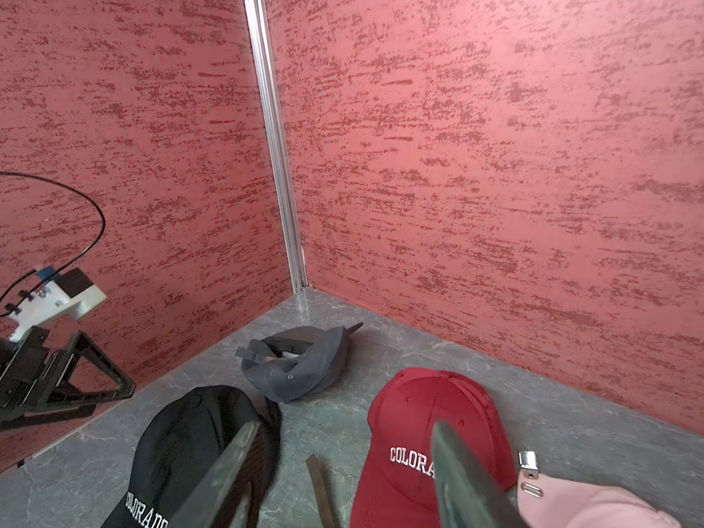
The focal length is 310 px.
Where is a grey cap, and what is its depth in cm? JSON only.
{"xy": [284, 378], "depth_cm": 47.1}
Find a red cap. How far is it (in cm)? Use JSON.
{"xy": [424, 397], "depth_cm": 40.1}
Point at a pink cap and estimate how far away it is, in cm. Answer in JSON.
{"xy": [579, 516], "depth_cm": 30.3}
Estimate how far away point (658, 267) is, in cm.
40.7
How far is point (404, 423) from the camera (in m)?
0.391
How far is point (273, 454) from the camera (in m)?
0.475
